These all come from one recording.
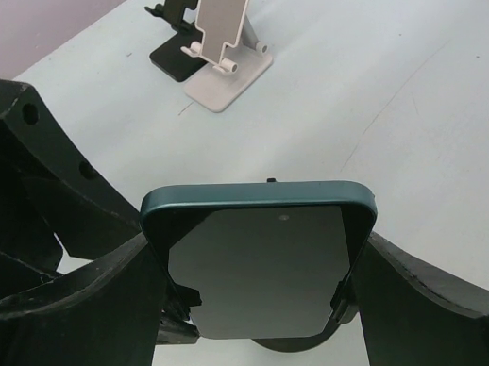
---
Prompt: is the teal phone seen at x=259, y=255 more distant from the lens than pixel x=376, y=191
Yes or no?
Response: no

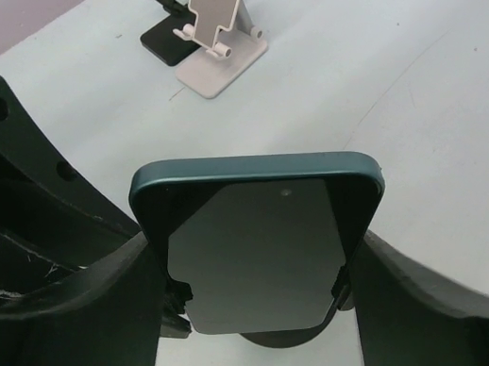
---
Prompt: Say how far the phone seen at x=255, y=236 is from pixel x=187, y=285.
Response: 1.7 inches

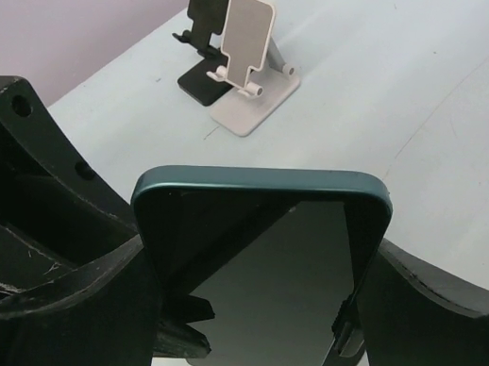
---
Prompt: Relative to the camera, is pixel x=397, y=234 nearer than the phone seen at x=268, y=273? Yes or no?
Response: no

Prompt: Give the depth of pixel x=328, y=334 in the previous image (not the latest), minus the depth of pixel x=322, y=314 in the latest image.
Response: 6.9 inches

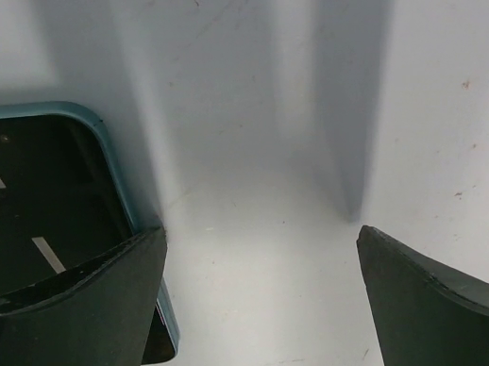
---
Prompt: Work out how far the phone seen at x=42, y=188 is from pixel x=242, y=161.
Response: 2.8 inches

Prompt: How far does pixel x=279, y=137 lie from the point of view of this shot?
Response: 5.3 inches

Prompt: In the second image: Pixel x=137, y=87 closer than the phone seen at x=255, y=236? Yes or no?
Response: no

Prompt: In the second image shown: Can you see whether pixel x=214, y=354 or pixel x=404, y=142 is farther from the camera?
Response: pixel x=404, y=142

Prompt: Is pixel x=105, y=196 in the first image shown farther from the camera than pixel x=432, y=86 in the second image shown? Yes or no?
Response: no

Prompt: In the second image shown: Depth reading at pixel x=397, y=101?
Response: 15.9 inches

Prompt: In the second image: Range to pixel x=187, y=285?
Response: 5.5 inches

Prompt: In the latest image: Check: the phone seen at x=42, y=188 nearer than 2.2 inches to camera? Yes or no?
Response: no

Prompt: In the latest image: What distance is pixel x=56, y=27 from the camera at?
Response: 4.3 inches

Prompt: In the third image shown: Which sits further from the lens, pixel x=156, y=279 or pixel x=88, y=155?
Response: pixel x=88, y=155

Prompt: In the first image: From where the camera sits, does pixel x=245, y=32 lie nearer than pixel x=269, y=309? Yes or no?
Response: no

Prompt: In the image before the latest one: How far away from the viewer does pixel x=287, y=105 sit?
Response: 17.8 inches

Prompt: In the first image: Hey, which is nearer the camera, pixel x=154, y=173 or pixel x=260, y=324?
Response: pixel x=260, y=324

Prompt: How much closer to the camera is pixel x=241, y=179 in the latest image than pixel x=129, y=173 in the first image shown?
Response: 11.3 inches

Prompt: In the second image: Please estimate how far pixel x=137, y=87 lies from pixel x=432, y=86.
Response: 13.8 inches

